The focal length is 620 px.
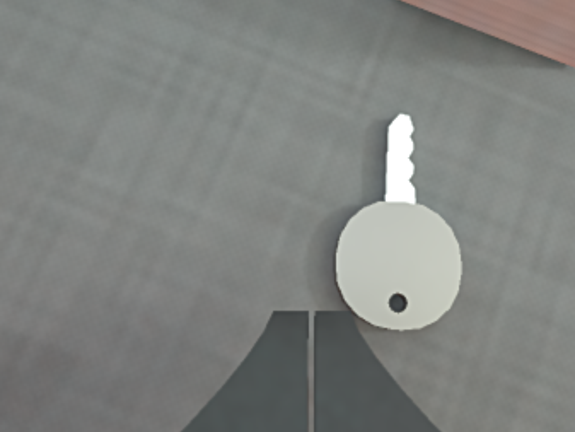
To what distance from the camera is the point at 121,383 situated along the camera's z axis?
127mm

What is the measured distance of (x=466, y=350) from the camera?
0.433 feet

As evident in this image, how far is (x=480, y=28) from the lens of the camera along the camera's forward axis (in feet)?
0.464

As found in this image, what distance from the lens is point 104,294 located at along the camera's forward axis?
0.129m

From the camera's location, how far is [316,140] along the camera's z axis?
0.449 ft

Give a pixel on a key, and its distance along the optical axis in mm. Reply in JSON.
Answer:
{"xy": [398, 251], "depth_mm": 131}

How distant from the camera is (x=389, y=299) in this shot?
0.133 meters
